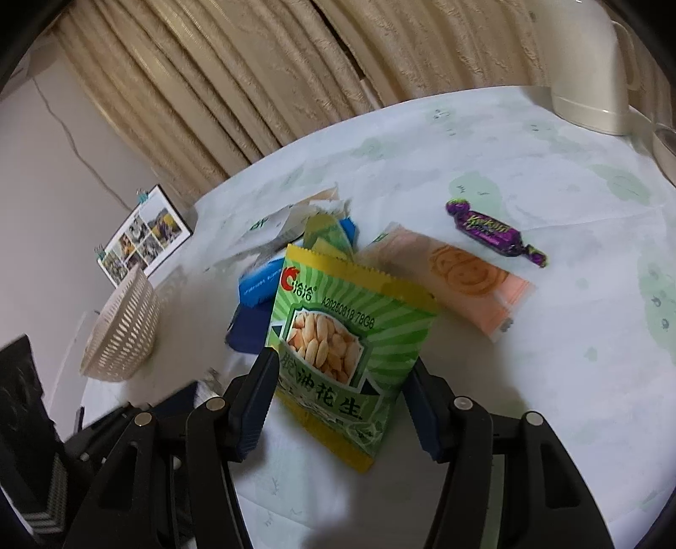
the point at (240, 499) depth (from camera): 11.0 cm
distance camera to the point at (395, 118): 32.0 cm
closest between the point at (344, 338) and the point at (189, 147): the point at (344, 338)
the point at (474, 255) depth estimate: 13.4 cm
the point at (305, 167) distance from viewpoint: 37.3 cm
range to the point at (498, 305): 11.0 cm
